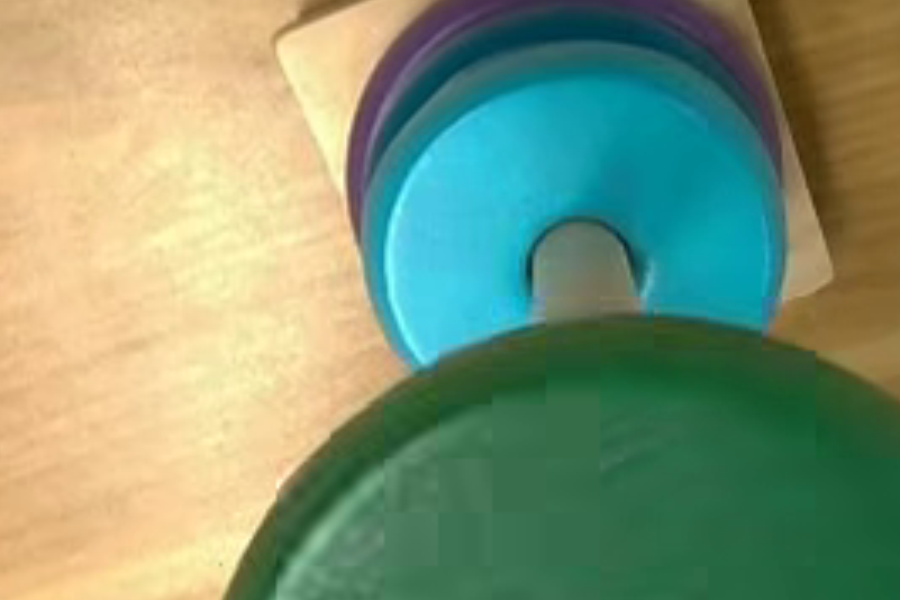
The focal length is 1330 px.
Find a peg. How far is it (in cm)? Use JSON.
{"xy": [578, 274], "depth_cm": 17.9}
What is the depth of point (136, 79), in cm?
25.9
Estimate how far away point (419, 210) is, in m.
0.19
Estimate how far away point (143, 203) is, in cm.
26.7
